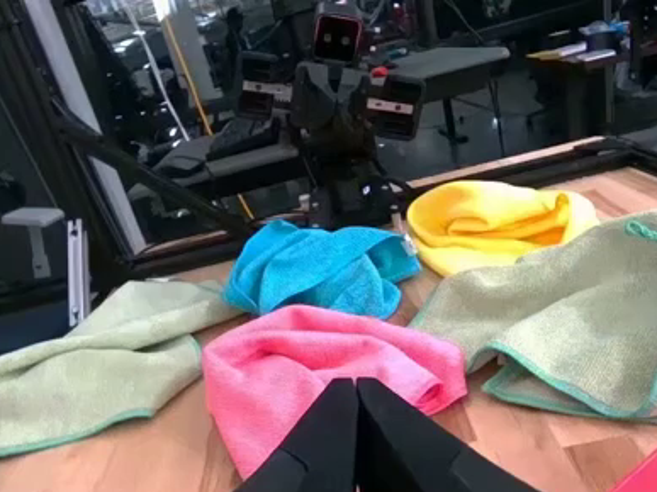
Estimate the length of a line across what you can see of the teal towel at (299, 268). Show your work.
Physical span ≈ 18.8 cm
Opposite edges: (235, 267), (417, 272)
Span in the image = √((417 - 235)² + (272 - 267)²) = 182 px
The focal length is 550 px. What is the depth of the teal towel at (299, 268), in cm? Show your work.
Distance = focal length × physical span / span in the image = 550 × 18.8 / 182 = 56.8 cm
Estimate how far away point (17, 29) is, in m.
0.636
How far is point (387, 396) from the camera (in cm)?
9.5
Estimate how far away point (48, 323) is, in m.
0.740
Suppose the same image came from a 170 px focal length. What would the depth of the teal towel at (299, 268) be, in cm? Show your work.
Distance = focal length × physical span / span in the image = 170 × 18.8 / 182 = 17.6 cm
